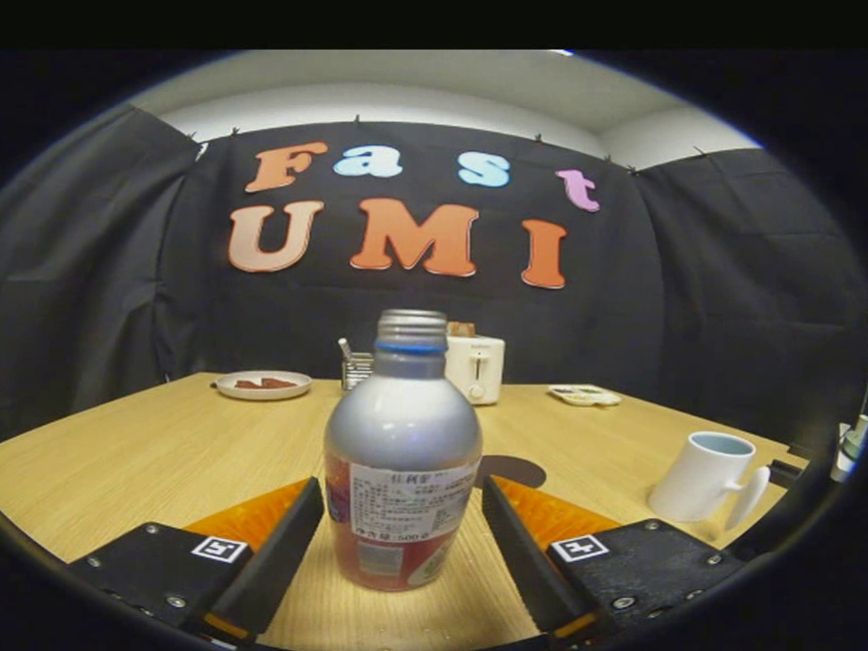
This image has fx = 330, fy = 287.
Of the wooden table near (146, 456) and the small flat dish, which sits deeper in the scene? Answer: The small flat dish.
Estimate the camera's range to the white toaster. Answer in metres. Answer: About 0.656 metres.
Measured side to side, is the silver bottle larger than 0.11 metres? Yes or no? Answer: No.
